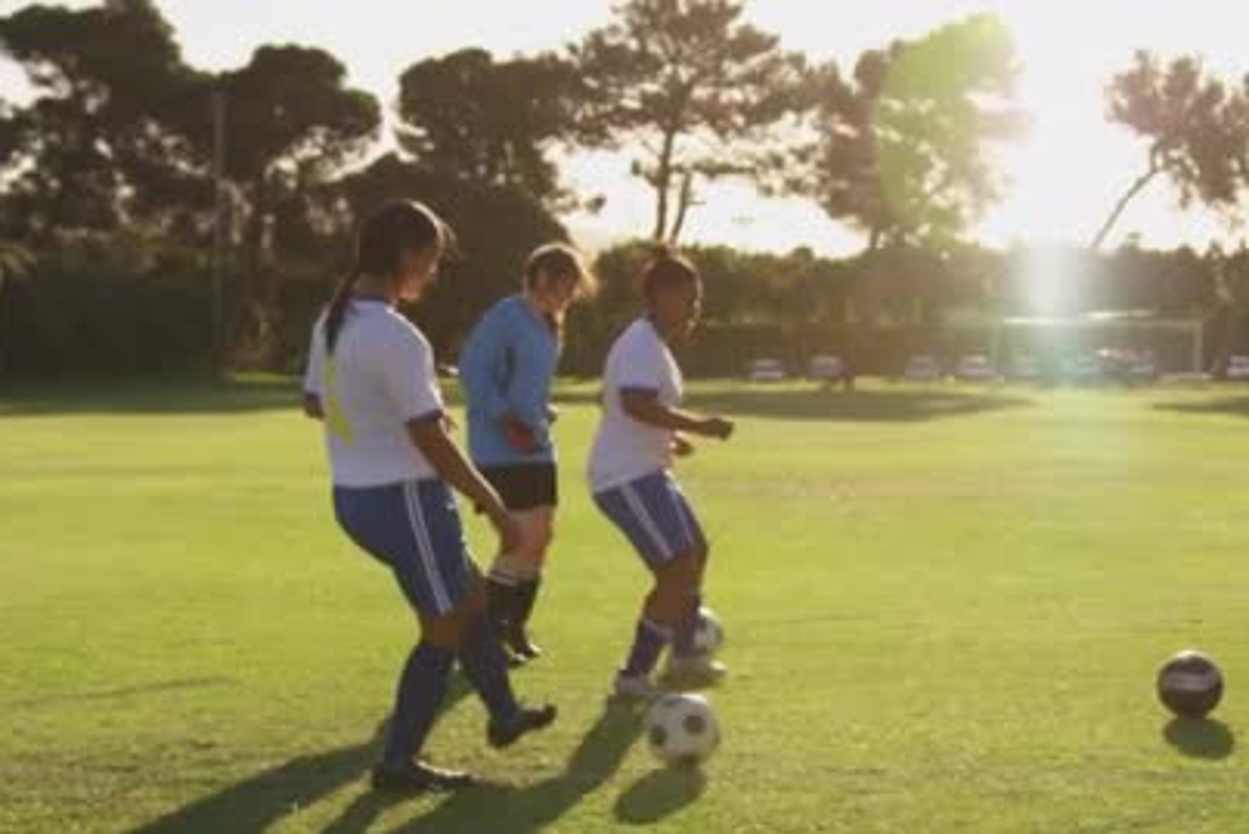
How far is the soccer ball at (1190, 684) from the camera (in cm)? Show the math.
Edges: (1155, 684), (1225, 684)
True size ≈ 28.7 cm
Size in the image = 1225 - 1155 = 70 px
Focal length ≈ 2050 px
Depth = focal length × true size / size in the image = 2050 × 28.7 / 70 = 840.5 cm
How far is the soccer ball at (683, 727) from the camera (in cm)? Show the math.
Edges: (644, 729), (721, 730)
True size ≈ 27.5 cm
Size in the image = √((721 - 644)² + (730 - 729)²) = 77 px
Depth = focal length × true size / size in the image = 2050 × 27.5 / 77 = 732.1 cm
